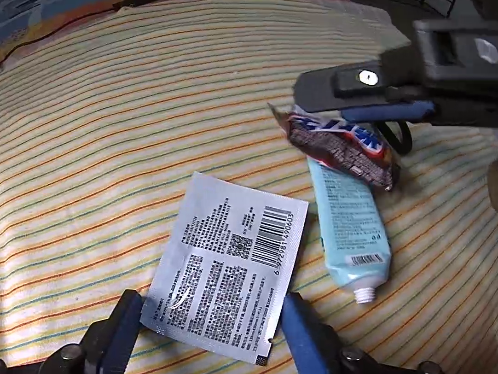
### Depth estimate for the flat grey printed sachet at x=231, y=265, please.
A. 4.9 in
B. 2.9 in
A. 4.9 in

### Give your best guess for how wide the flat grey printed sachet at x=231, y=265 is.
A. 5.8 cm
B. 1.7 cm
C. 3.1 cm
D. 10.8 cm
A. 5.8 cm

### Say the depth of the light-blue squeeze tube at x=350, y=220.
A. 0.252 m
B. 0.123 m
B. 0.123 m

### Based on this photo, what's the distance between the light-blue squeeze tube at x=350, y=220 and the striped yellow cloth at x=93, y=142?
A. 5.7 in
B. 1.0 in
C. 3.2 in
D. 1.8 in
A. 5.7 in

